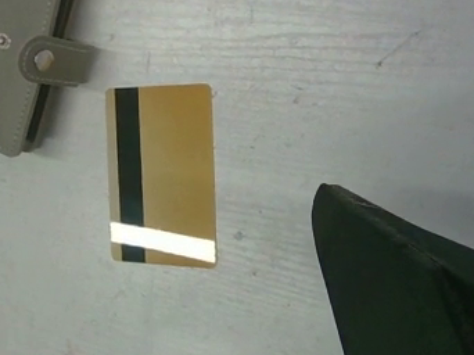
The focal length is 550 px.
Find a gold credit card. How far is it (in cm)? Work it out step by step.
Pixel: (162, 179)
Edge pixels: (158, 86), (164, 263)
Apparent span = √((164 - 158)² + (263 - 86)²) = 177 px
Physical span ≈ 8.5 cm
Distance = focal length × physical span / apparent span = 550 × 8.5 / 177 = 26.4 cm
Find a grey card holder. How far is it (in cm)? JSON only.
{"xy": [2, 52], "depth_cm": 26.1}
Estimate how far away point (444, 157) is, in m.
0.214
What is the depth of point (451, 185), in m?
0.214
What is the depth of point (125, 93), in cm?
26.5
